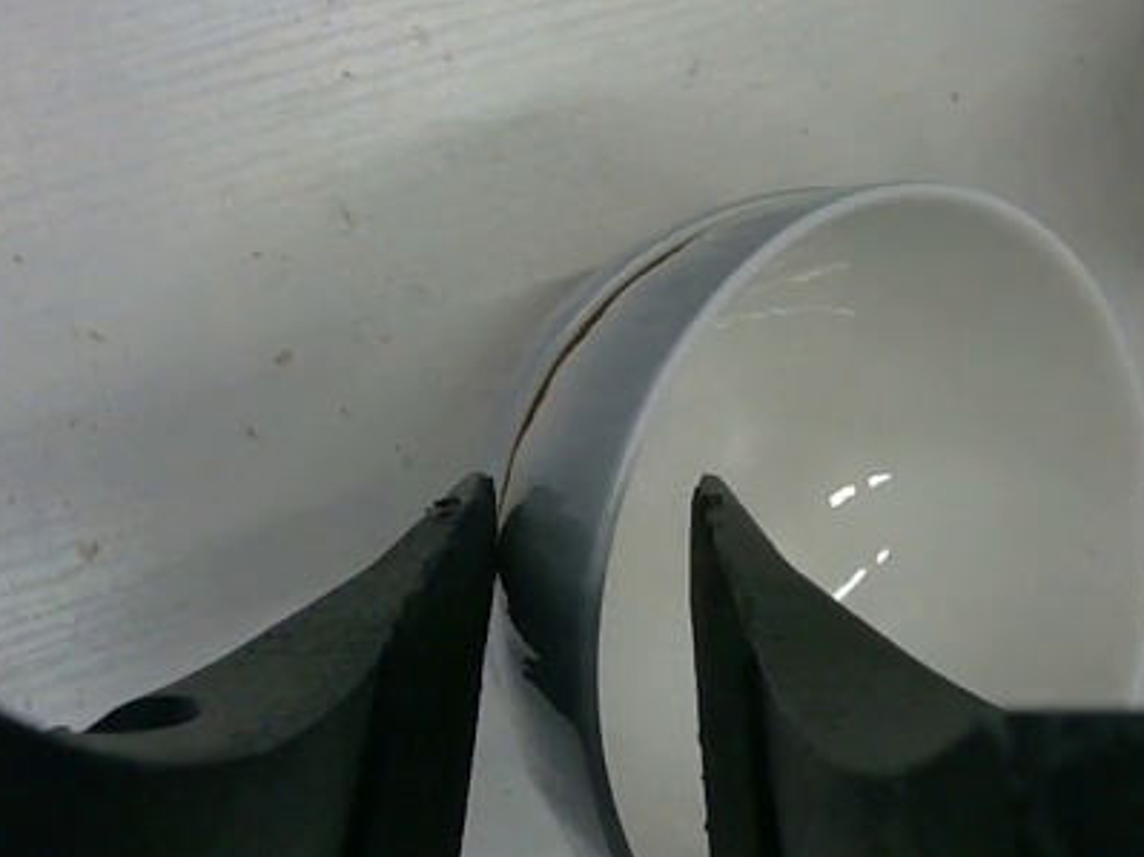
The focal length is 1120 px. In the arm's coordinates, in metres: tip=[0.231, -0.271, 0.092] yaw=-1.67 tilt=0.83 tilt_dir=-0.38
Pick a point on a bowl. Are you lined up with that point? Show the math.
Bowl: at (895, 365)
Where the gripper would land if it went straight down: (581, 560)
Offset right in the picture ≈ 0.069 m
Offset up in the picture ≈ 0.024 m
Picture right, in the arm's axes = (cos(yaw), sin(yaw)) = (cos(-1.67), sin(-1.67)) = (-0.099, -0.995)
Picture up, in the arm's axes = (-sin(yaw), cos(yaw)) = (0.995, -0.099)
Move = offset right * picture right + offset up * picture up = 0.069 * (-0.099, -0.995) + 0.024 * (0.995, -0.099) = (0.017, -0.071) m
Goal = tip + move = (0.231, -0.271) + (0.017, -0.071) = (0.248, -0.342) m
Distance to move = sqrt(0.017^2 + (-0.071)^2) = 0.073 m
Lined up (within 0.02 m)? 0.073 >= 0.02, so no
